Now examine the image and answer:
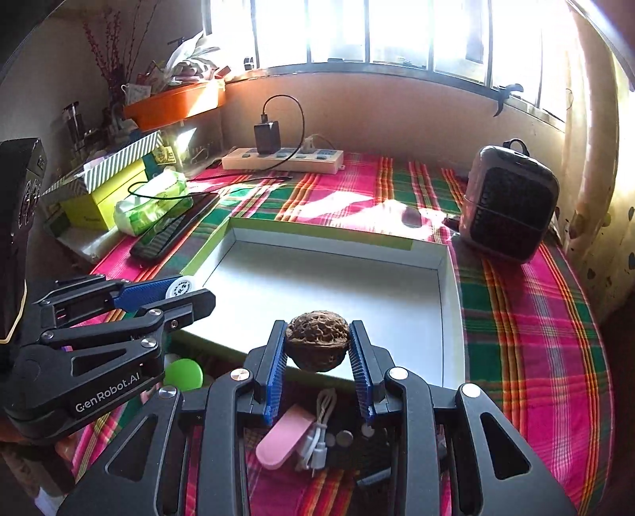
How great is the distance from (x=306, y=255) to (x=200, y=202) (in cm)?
21.9

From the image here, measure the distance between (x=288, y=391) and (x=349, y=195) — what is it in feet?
0.948

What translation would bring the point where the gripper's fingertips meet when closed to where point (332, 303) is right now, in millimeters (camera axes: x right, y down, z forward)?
(14, -3, 90)

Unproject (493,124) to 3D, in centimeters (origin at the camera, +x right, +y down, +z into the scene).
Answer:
(39.3, -31.5, 36.4)

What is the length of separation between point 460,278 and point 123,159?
0.563 metres

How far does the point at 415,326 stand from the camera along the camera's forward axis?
0.196m

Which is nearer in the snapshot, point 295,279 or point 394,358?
point 394,358

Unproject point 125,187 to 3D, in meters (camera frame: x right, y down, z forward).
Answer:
(-0.383, -0.160, 0.364)

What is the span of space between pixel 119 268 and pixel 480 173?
479 mm

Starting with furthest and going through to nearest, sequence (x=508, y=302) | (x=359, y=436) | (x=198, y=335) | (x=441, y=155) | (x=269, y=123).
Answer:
(x=441, y=155) > (x=269, y=123) > (x=508, y=302) > (x=198, y=335) > (x=359, y=436)

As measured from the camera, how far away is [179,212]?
34.3 cm

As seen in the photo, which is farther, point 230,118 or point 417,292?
point 230,118

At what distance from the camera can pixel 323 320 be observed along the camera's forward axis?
109 mm

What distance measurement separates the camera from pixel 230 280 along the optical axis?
0.243 meters

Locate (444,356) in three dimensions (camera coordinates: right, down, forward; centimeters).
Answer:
(10.6, 7.4, 17.0)

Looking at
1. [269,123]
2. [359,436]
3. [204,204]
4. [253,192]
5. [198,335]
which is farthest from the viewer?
[269,123]

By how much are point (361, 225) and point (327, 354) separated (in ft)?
0.754

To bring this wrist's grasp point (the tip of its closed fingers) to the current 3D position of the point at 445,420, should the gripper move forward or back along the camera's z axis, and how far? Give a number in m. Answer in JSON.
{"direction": "back", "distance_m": 0.070}

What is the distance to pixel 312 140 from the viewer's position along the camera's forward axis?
1.464ft

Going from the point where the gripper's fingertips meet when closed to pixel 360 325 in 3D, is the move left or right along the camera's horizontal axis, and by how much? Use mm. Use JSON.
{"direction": "right", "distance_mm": 20}

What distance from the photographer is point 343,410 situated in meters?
0.136

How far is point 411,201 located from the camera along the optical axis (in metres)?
0.352

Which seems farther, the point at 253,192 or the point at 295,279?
the point at 253,192

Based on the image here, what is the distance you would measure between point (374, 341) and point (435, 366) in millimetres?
56

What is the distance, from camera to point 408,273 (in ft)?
0.785

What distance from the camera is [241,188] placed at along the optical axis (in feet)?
1.311

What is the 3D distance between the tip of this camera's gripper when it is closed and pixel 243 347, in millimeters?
91
